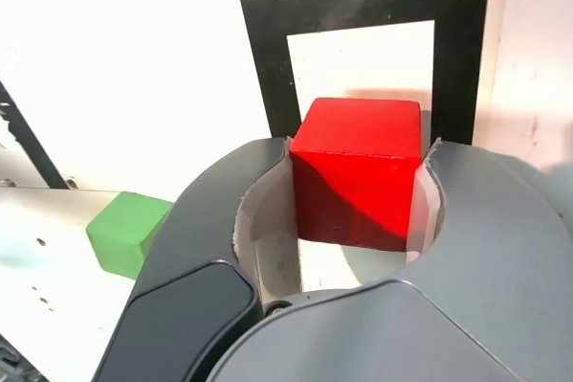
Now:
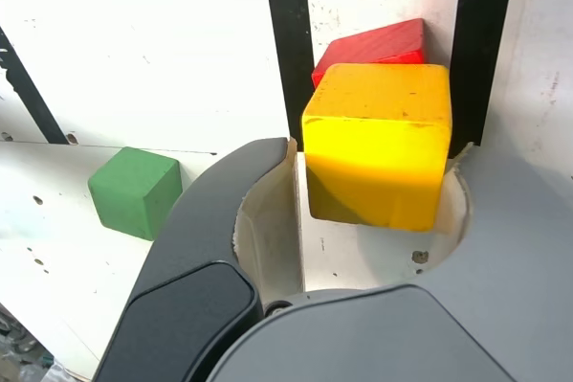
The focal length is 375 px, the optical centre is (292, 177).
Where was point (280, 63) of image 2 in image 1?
[267, 112]
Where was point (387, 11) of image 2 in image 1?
[366, 62]
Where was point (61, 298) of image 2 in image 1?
[66, 335]
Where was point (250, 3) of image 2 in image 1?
[235, 58]
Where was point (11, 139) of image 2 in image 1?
[13, 185]
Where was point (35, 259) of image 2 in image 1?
[40, 298]
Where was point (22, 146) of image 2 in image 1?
[24, 192]
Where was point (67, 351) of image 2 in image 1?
out of view
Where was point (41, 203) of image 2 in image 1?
[44, 244]
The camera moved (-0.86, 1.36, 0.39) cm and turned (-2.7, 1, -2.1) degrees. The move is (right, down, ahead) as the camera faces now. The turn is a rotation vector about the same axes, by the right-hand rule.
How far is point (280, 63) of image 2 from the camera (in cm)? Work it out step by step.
Match in image 1: (267, 112)
Lens distortion: small
With the camera's turn undone = (267, 112) rotated by (2.7, -1, 2.1) degrees = (263, 93)
Parallax in y = 93 - 63 = 30 px
Pixels from centre = 93 - 177 = -84 px
Depth = (focal length × move down - pixels from centre × move ahead) / parallax = (375 × 1.36 - (-84) × 0.39) / 30 = (510 - (-32.76)) / 30 = 542.76 / 30 = 18.1 cm
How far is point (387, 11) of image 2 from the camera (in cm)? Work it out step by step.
Match in image 1: (366, 62)
Lens distortion: small
With the camera's turn undone = (366, 62) rotated by (2.7, -1, 2.1) degrees = (365, 46)
Parallax in y = 46 - 11 = 35 px
Pixels from centre = 46 - 177 = -131 px
Depth = (focal length × move down - pixels from centre × move ahead) / parallax = (375 × 1.36 - (-131) × 0.39) / 35 = (510 - (-51.09)) / 35 = 561.09 / 35 = 16.0 cm
